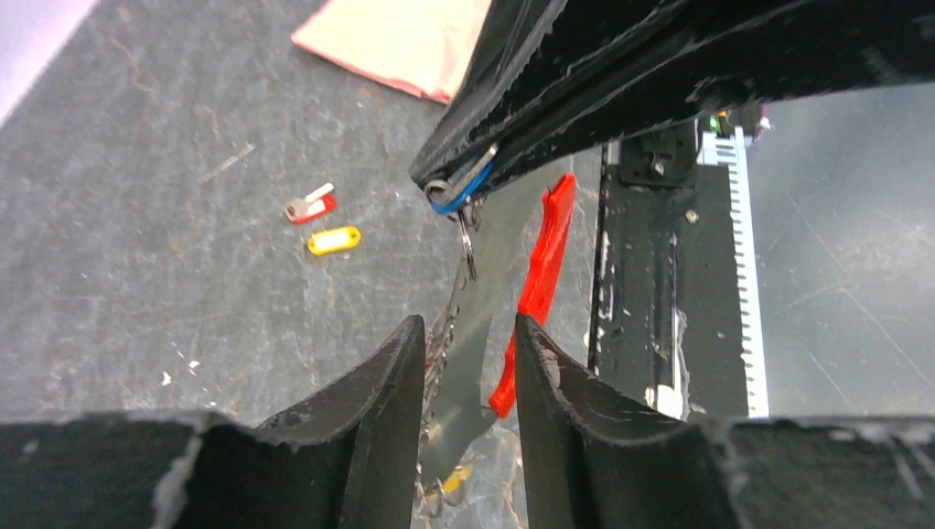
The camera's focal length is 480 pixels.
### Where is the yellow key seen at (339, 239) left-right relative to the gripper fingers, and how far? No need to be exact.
5 in to the left

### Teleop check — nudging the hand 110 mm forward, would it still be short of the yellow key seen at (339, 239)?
yes

